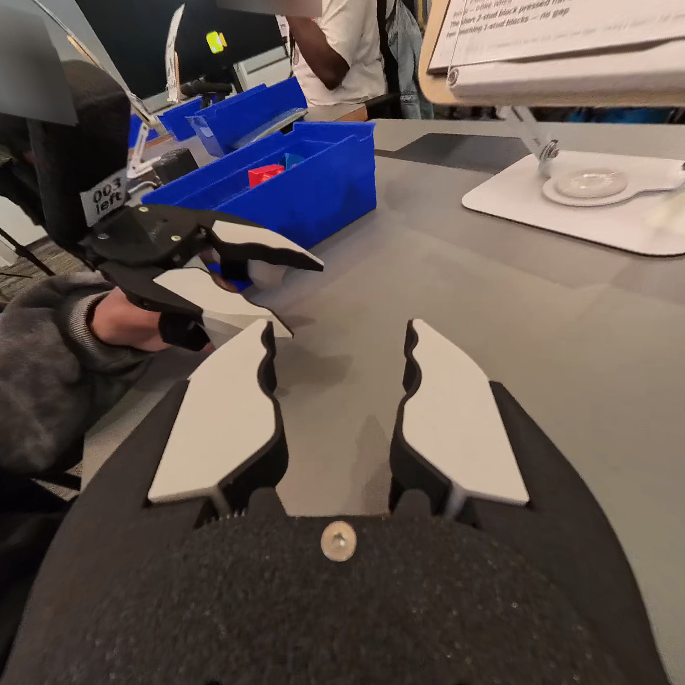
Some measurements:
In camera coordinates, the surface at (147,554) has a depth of 5.1 centimetres.
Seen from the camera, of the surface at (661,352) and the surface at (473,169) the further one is the surface at (473,169).
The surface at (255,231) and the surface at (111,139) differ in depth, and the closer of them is the surface at (111,139).
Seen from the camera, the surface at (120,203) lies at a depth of 20.5 centimetres.
